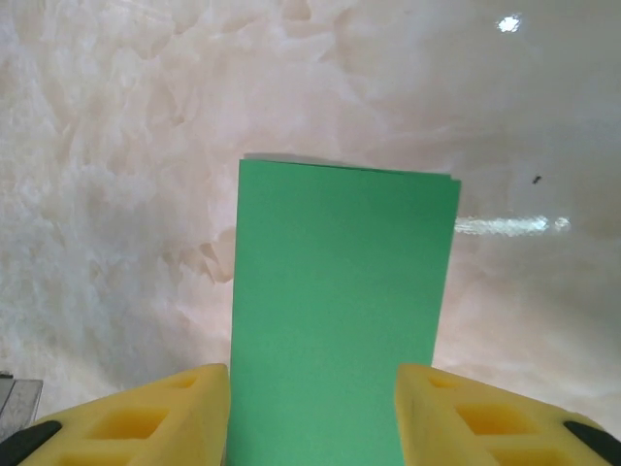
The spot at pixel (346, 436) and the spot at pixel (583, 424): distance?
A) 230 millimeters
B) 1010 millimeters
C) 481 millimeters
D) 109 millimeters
D
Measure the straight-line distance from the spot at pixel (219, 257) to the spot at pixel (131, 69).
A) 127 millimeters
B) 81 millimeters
A
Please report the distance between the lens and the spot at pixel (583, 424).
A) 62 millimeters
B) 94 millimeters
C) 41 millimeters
A
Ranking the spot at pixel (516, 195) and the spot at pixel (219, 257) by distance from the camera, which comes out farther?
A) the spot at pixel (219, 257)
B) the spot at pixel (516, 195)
A
